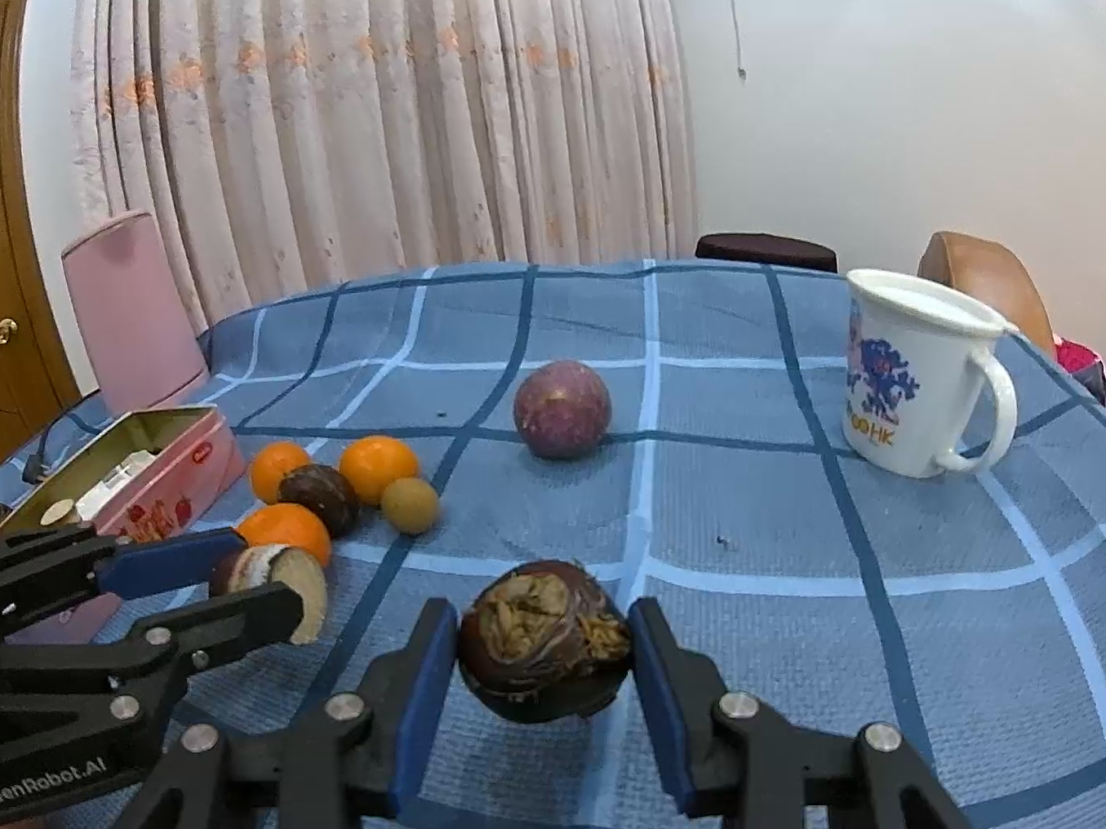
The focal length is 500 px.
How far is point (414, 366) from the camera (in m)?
0.39
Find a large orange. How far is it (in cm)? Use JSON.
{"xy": [373, 463], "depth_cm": 23.2}
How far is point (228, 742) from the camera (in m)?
0.07
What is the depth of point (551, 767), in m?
0.13
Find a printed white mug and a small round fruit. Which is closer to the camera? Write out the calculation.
Printed white mug: at (921, 360), depth ≈ 18.3 cm
Small round fruit: at (410, 503), depth ≈ 21.7 cm
Compare the depths: 18.3 < 21.7
Closer to the camera: printed white mug
